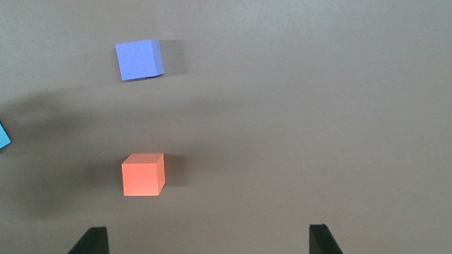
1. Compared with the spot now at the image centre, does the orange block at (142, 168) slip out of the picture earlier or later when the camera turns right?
earlier
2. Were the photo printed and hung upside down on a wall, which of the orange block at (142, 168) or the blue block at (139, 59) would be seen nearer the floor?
the blue block
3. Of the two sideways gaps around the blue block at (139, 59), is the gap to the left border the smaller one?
yes
